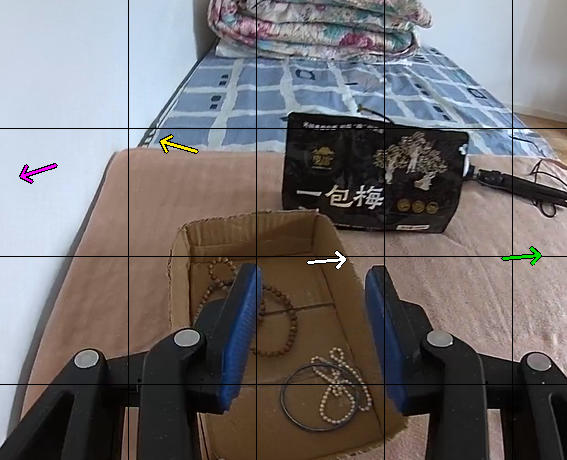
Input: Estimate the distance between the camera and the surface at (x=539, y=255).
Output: Around 419 mm.
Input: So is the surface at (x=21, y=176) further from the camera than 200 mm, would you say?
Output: Yes.
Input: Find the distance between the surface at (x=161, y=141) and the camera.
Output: Around 623 mm.
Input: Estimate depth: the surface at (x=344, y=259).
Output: Around 344 mm.
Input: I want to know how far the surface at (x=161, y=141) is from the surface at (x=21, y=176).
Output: Around 351 mm.
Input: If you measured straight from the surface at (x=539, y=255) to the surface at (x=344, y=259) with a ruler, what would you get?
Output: Around 336 mm.
